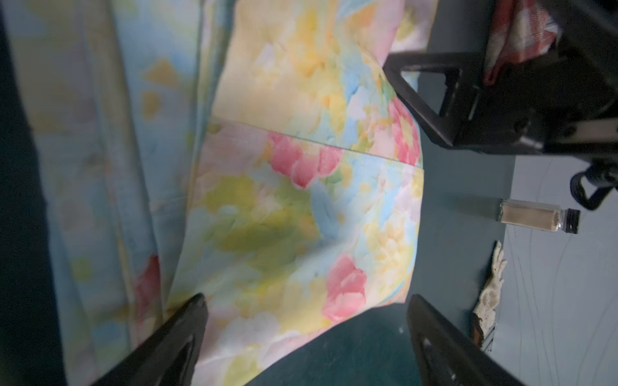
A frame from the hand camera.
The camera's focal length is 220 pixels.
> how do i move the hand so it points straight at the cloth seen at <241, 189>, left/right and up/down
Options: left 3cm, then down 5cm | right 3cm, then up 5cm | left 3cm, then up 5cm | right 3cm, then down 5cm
left 3cm, then up 5cm
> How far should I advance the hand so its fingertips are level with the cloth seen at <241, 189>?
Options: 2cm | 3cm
2cm
